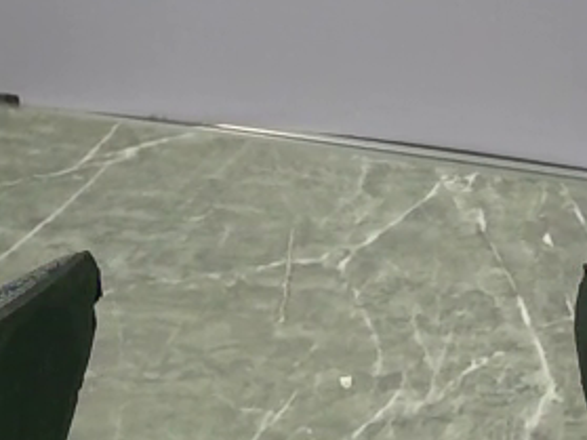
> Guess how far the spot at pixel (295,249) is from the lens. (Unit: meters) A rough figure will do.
Approximately 0.65m.
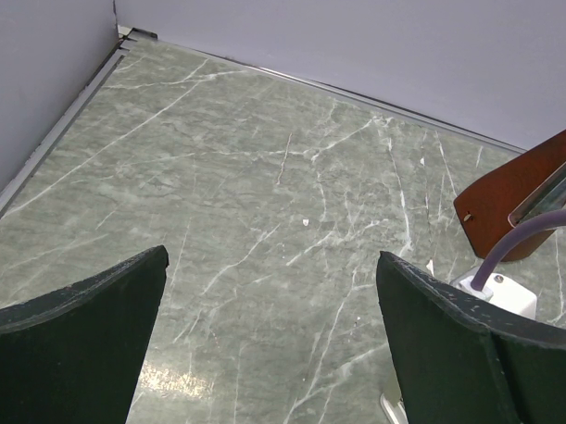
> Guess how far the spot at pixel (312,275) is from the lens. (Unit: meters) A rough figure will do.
Approximately 0.43m.
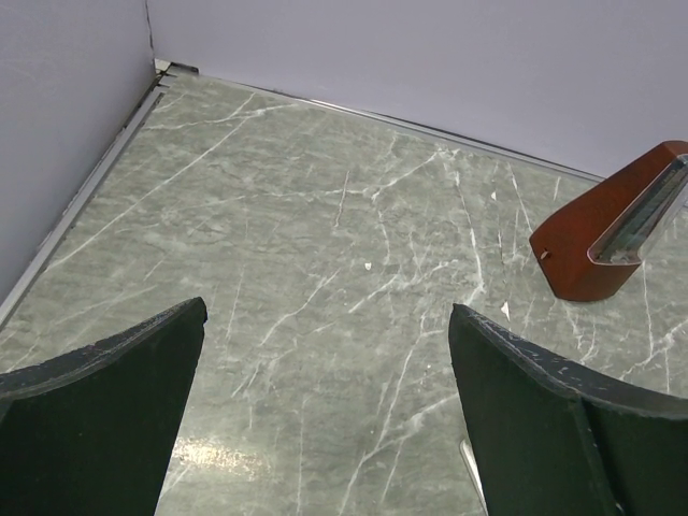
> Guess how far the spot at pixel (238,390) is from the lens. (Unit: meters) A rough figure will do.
Approximately 0.39m.
